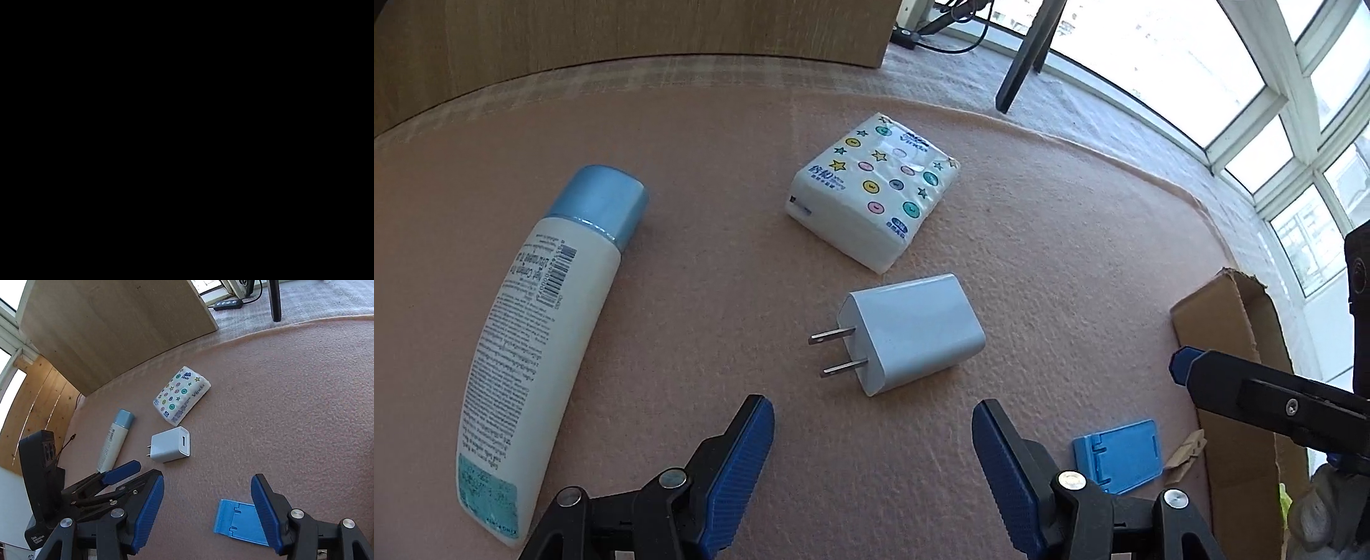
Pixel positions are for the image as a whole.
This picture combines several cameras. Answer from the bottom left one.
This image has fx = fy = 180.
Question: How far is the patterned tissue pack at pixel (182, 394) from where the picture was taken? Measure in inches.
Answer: 9.2 inches

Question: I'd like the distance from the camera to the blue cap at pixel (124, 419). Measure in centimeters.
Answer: 29.6 centimeters

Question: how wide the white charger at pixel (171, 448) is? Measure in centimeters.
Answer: 3.8 centimeters

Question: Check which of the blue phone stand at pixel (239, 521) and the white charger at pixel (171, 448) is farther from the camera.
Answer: the white charger

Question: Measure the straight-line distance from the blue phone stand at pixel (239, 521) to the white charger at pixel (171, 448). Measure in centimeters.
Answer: 11.0 centimeters

